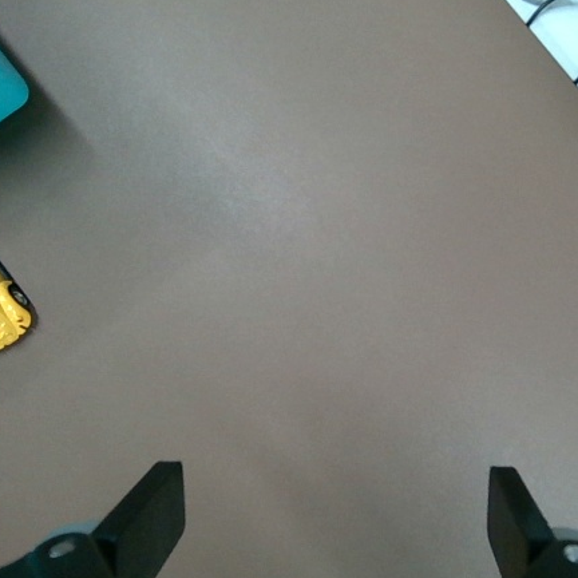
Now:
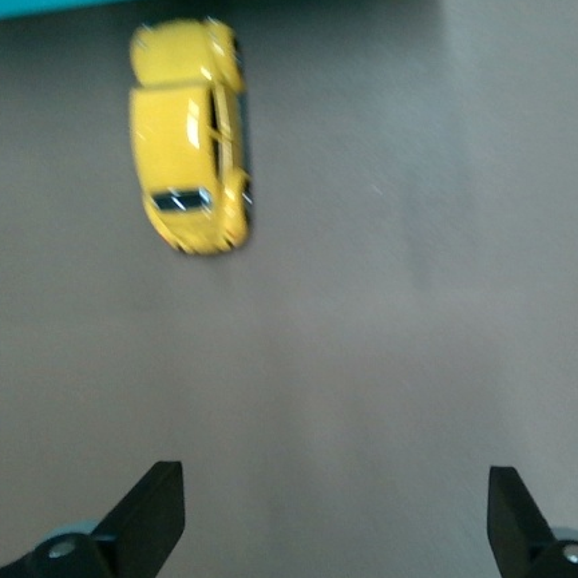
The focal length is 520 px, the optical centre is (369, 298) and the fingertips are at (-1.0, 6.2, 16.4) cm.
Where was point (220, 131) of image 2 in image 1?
out of view
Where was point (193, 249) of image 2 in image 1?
[2, 344]
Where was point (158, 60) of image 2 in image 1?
out of view
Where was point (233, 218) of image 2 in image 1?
[14, 311]
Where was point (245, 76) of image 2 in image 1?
out of view
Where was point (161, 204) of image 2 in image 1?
out of view
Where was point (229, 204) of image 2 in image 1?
[5, 304]
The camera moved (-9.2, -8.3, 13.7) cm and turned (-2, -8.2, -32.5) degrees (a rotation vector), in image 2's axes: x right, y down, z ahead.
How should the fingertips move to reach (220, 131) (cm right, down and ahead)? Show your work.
Match in image 1: out of view, so can't triangulate
Depth by eye ≈ 23.3 cm
Right of the camera = (x - centre x) · depth / focal length = (220 - 369) · 23.3 / 520 = -6.7 cm
Down from the camera = (y - centre y) · depth / focal length = (131 - 298) · 23.3 / 520 = -7.5 cm
From the fingertips = (right, down, depth) - fingertips = (-6.7, -7.5, 23.3) - (-1.0, 6.2, 16.4) = (-5.7, -13.7, 6.9) cm
Between the fingers? no
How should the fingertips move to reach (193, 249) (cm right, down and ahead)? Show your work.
Match in image 1: (2, 344)
Lens distortion: small
With the camera's turn undone = (2, 344) rotated by (2, 8.2, 32.5) degrees = (134, 155)
Parallax in y = 155 - 249 = -94 px
Pixels from centre = 155 - 298 = -143 px
Depth = (focal length · move down - pixels from centre · move ahead) / parallax = (520 · (-8.3) - (-143) · 13.7) / (-94) = (-4316 - (-1959.1)) / (-94) = -2356.9 / (-94) = 25.1 cm
Right of the camera = (x - centre x) · depth / focal length = (193 - 369) · 25.1 / 520 = -8.5 cm
Down from the camera = (y - centre y) · depth / focal length = (249 - 298) · 25.1 / 520 = -2.4 cm
From the fingertips = (right, down, depth) - fingertips = (-8.5, -2.4, 25.1) - (-1.0, 6.2, 16.4) = (-7.5, -8.6, 8.7) cm
Between the fingers? no
